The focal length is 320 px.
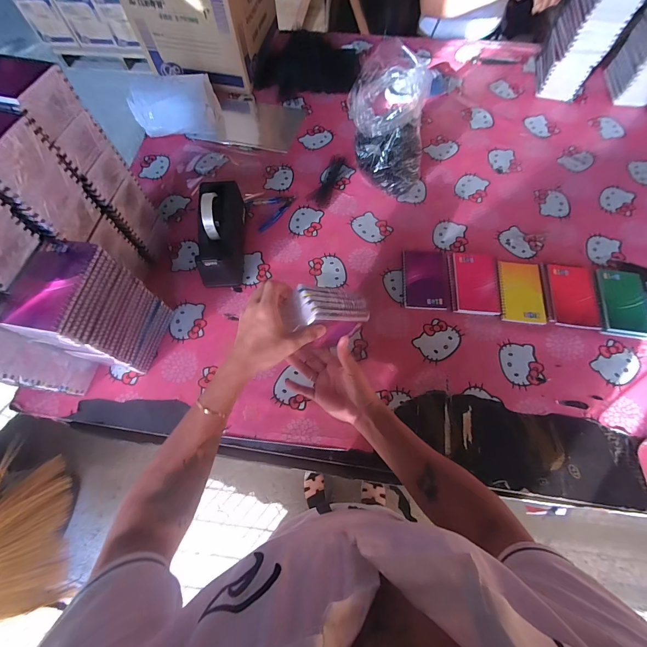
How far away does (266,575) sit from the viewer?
0.234 m

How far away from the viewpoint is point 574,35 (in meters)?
0.752

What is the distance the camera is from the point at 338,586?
228mm

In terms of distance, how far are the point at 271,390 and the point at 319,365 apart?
114 millimetres

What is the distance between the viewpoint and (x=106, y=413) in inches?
23.09

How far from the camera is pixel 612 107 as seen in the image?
86.7cm

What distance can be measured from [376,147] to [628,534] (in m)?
1.789

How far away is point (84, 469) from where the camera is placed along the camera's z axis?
1342 mm

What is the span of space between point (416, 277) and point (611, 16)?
2.392 ft

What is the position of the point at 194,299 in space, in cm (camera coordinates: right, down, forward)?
(-26.8, -5.1, 66.8)

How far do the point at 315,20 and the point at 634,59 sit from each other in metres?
1.810

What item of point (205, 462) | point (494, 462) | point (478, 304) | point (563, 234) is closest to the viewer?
point (205, 462)

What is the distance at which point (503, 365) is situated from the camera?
597mm

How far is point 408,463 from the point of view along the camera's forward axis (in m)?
0.443

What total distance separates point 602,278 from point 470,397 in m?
0.376

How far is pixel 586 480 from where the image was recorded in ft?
1.702

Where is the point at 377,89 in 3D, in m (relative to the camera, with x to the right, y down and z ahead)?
(0.110, -0.475, 0.655)

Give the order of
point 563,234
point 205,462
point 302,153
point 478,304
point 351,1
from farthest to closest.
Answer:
1. point 351,1
2. point 302,153
3. point 563,234
4. point 478,304
5. point 205,462

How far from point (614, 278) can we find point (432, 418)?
0.474 meters

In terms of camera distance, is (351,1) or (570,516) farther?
(351,1)

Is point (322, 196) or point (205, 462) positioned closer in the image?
point (205, 462)

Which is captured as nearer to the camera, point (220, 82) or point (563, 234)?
point (563, 234)

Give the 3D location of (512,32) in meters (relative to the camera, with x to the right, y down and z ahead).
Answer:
(1.098, -1.691, 1.872)
